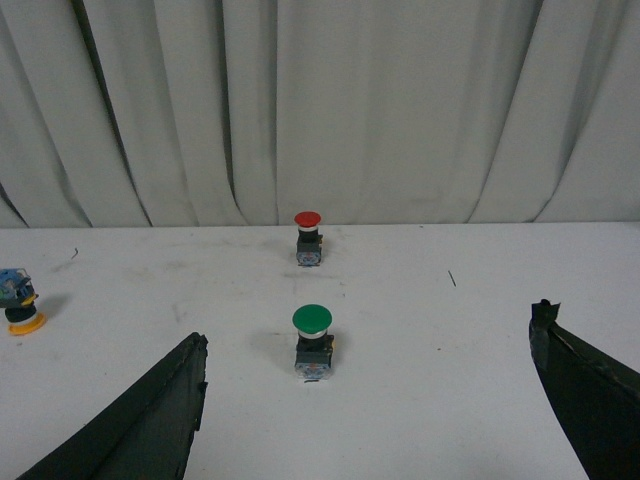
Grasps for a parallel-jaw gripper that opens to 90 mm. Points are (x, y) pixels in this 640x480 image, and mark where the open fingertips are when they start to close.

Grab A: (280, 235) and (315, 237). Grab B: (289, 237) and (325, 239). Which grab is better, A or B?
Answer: B

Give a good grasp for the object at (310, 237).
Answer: [[288, 236], [328, 235]]

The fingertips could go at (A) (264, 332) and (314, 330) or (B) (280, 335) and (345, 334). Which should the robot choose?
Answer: B

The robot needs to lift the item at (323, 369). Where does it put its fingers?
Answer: [[284, 340], [341, 338]]

